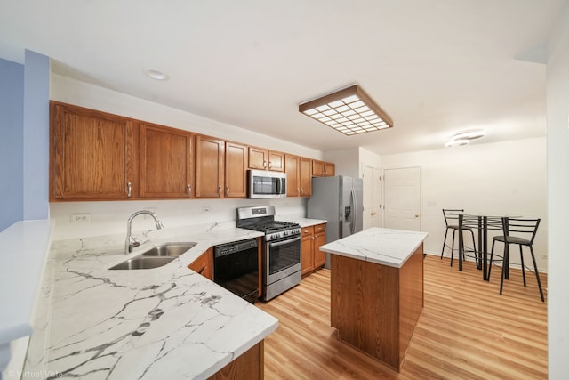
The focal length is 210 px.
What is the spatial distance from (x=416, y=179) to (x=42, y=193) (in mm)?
5932

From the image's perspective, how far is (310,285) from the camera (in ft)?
10.4

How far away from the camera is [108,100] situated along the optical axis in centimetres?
203

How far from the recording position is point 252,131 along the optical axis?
3363mm

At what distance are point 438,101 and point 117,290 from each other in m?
3.15

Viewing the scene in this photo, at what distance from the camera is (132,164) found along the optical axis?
6.34 feet

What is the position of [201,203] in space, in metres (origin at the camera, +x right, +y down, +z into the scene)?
(-1.10, 0.18, 2.74)

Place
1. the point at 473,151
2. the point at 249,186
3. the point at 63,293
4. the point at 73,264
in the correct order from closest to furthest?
the point at 63,293
the point at 73,264
the point at 249,186
the point at 473,151

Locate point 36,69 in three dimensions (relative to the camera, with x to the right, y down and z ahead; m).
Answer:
(-1.81, -0.88, 1.52)

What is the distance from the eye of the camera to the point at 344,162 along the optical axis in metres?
4.63

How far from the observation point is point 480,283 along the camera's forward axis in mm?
3211

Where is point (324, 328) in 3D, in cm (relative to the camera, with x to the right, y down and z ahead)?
(42, 143, 215)

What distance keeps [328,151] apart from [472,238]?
3.31 metres

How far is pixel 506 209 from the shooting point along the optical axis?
154 inches

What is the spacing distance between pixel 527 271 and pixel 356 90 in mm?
4563

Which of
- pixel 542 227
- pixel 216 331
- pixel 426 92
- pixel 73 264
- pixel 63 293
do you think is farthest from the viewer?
pixel 542 227

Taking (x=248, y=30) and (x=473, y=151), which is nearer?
(x=248, y=30)

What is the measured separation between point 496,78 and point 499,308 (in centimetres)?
261

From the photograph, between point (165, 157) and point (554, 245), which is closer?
point (554, 245)

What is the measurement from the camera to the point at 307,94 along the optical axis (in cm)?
211

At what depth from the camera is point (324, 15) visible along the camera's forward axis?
1.17 m

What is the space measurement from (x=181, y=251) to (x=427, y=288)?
11.1ft
